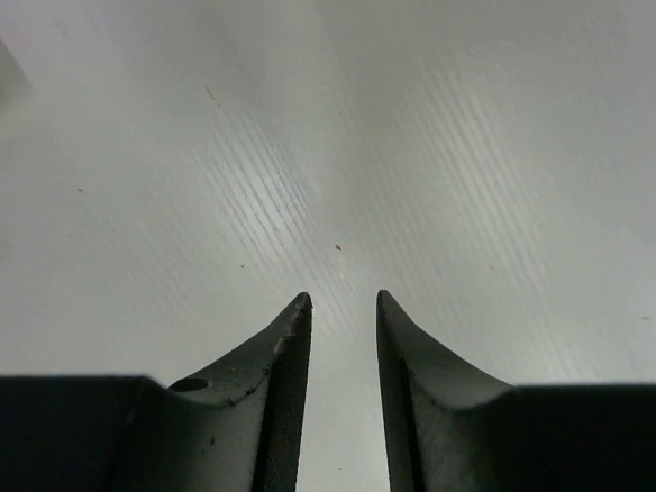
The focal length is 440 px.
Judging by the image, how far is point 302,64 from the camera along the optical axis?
0.20 metres

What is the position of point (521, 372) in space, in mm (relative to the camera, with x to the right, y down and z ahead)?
(112, 73, 249)

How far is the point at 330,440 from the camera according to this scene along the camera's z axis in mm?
273

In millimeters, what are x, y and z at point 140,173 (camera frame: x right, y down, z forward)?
(-91, -35, 217)

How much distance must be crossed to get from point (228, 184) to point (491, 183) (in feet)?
0.42

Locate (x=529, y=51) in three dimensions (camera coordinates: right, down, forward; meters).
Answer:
(0.089, -0.086, 0.189)

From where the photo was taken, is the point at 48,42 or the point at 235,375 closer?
the point at 235,375

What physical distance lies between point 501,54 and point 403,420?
0.18m

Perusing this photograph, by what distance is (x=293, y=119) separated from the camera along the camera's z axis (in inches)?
8.06

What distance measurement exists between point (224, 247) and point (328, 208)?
0.06 meters

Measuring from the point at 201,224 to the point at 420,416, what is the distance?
0.616 ft

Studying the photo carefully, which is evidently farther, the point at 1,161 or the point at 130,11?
the point at 1,161

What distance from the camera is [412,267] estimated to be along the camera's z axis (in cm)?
22.9

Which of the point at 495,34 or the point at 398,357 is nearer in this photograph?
the point at 398,357

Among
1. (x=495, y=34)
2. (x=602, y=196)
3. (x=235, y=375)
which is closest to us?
(x=235, y=375)

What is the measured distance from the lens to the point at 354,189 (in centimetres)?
21.5

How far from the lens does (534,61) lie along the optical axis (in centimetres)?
19.0

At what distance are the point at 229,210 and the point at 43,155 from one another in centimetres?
9.3

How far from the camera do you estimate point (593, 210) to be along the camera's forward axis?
0.21 meters

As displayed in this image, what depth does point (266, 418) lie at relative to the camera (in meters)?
0.07

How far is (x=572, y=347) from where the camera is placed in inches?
9.51

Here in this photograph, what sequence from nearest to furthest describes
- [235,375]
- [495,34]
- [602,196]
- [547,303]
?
[235,375] → [495,34] → [602,196] → [547,303]

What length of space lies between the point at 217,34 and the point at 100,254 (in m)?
0.13
